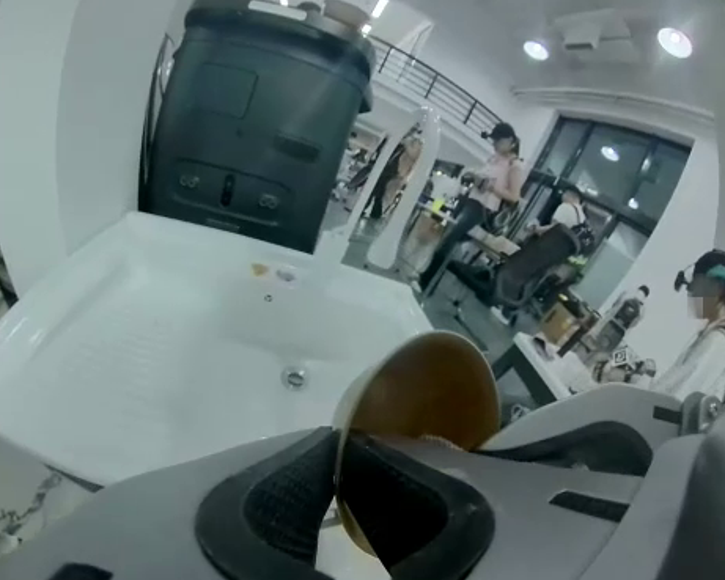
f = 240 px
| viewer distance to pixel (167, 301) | 12.7 in |
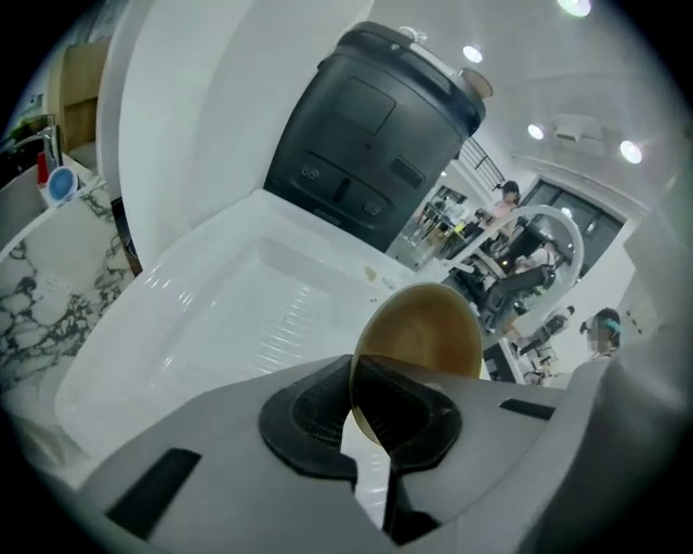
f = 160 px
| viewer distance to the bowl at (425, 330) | 5.4 in |
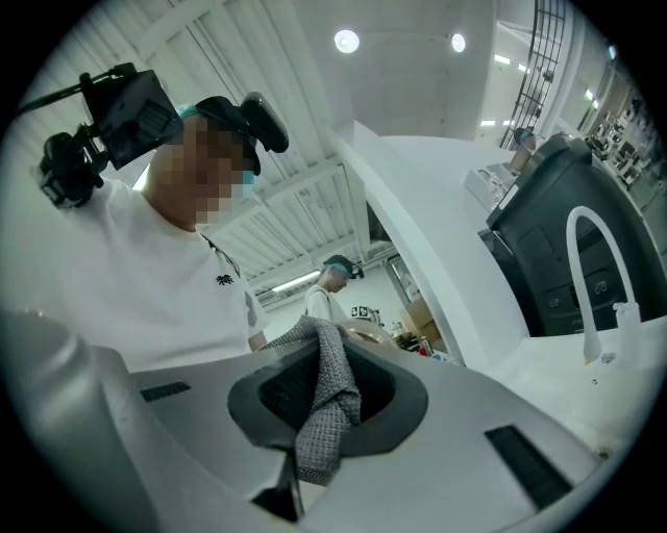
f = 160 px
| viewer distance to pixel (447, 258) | 21.4 in |
